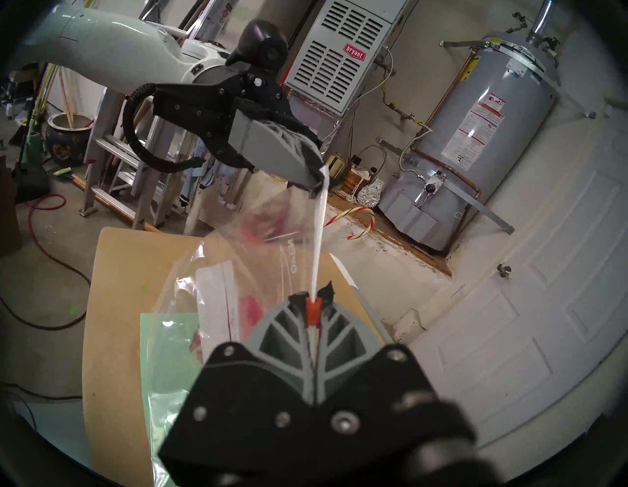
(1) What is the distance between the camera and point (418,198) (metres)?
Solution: 1.491 metres or so.
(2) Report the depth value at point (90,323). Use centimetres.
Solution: I'd estimate 23.3 centimetres.
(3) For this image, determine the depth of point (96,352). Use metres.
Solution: Around 0.217 metres.
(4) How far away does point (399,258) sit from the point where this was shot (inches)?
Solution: The depth is 61.4 inches.
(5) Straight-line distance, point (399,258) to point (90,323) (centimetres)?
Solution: That's roughly 157.5 centimetres.
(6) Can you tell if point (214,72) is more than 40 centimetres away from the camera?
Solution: nope
